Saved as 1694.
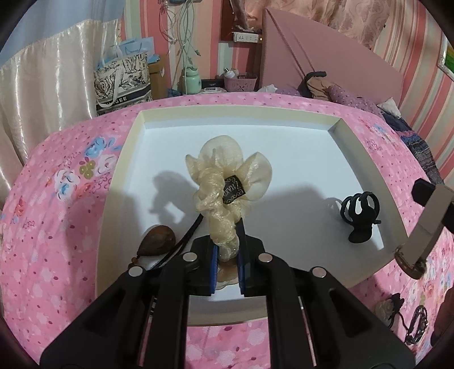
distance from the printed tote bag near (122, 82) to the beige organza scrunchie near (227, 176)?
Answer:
Around 62.1cm.
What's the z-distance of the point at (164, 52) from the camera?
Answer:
The camera is 73.1cm from the point at (164, 52).
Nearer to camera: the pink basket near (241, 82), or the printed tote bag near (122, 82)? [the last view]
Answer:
the printed tote bag
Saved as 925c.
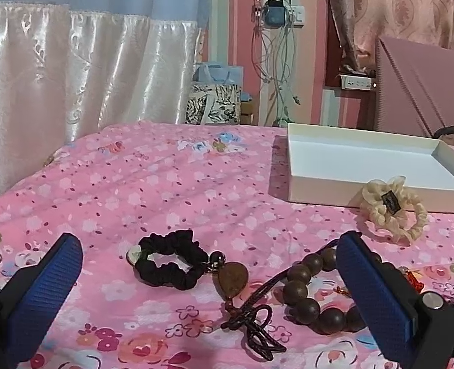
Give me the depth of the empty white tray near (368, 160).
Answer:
47.7cm, roughly.
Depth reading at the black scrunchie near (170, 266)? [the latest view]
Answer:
About 23.5cm.
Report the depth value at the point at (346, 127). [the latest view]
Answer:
I'd estimate 135.0cm.
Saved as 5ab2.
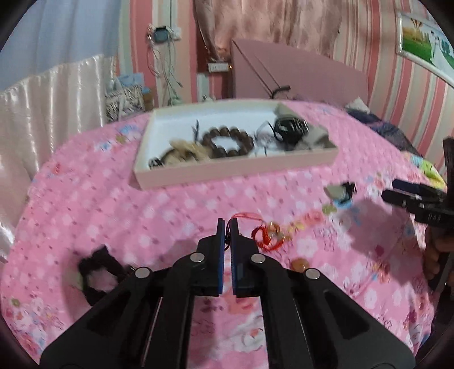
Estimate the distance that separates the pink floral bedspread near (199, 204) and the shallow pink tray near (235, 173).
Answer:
Straight line: 6.7cm.
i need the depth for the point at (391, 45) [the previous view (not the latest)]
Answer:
That's 110.7cm.
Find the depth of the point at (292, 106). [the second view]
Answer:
Roughly 133.3cm.
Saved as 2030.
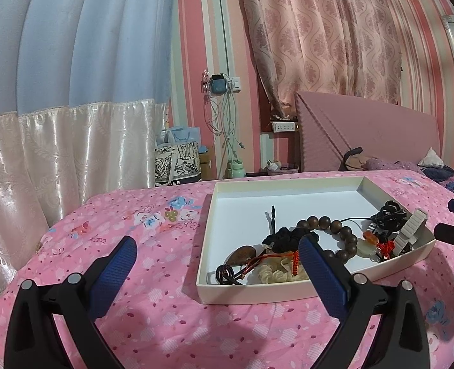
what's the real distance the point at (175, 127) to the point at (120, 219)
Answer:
Estimated: 89.8cm.
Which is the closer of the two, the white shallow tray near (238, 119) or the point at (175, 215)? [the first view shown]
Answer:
The point at (175, 215) is the nearer one.
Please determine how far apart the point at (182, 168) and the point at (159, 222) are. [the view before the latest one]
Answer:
They're about 6.9cm apart.
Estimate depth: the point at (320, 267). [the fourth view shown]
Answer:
I'd estimate 7.9cm.
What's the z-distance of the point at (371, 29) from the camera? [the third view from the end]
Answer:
114.6cm, roughly.
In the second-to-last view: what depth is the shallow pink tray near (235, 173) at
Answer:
Estimated at 23.5cm.
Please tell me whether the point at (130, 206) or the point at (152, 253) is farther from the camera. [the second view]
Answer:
The more distant is the point at (130, 206).
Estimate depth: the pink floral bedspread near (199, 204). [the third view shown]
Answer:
Around 20.3cm.
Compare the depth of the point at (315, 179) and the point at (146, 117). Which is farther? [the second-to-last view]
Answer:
The point at (146, 117) sits farther back.
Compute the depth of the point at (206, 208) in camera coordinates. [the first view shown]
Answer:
I'd say 8.8cm.
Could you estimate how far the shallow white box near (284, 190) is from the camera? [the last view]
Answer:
36.6cm from the camera.
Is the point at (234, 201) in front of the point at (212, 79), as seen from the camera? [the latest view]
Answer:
Yes
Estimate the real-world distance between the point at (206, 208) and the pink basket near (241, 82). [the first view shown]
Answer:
Around 101.0cm.
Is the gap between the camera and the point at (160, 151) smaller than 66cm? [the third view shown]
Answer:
Yes
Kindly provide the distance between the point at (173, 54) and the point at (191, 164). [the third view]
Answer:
109.8cm or so.
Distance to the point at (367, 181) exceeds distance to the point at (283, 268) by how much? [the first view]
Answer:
Looks like 13.0cm.
